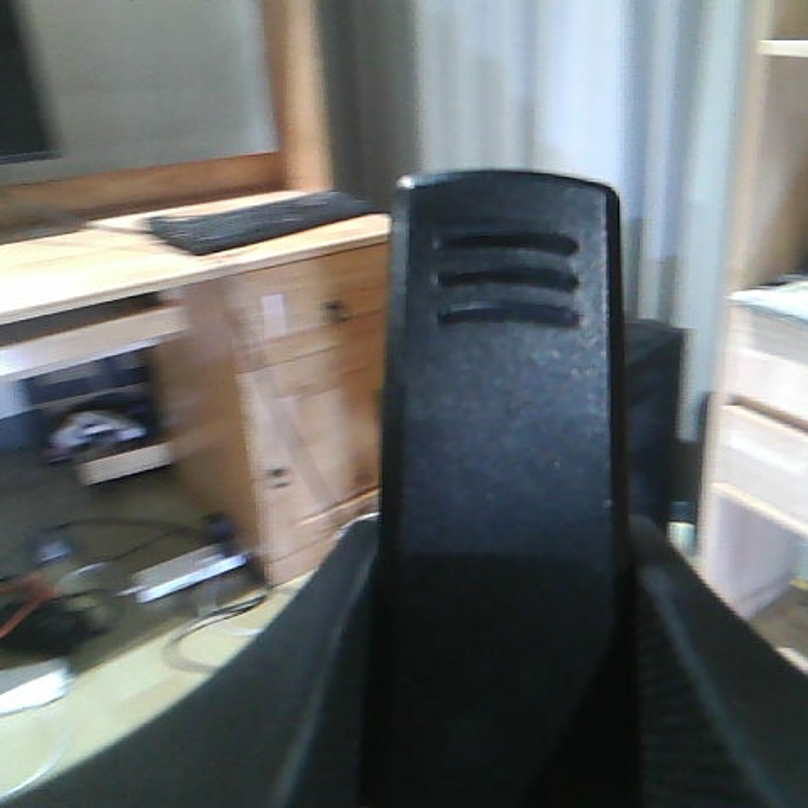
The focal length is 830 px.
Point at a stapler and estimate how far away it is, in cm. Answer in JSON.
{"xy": [504, 470], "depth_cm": 10.9}
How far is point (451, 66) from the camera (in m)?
2.02
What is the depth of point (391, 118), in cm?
227.9
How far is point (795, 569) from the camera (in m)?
1.58
